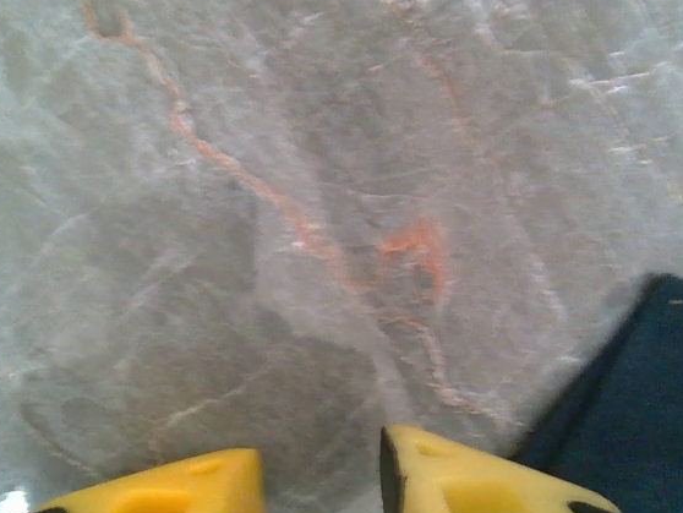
- how should the end effector move to reach the navy cloth at (645, 397), relative to itself
Round it. Don't use digits.
- right seven centimetres, up zero centimetres, forward two centimetres
